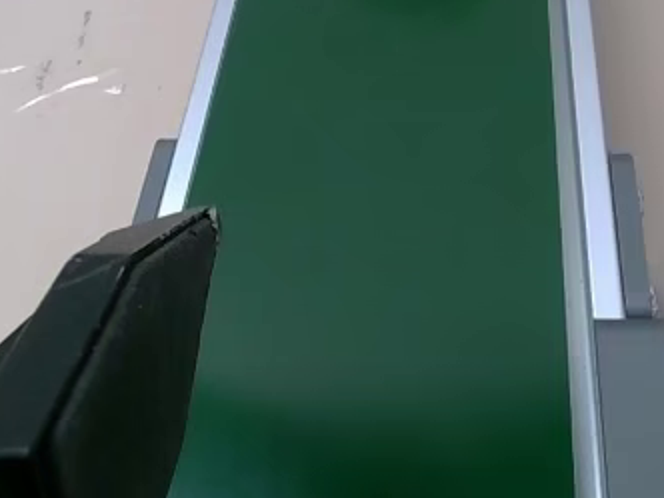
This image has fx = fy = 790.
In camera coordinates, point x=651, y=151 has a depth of 222 millimetres.
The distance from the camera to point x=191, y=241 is 96 millimetres.
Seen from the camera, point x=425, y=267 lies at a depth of 145 millimetres.
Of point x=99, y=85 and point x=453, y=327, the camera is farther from point x=99, y=85.
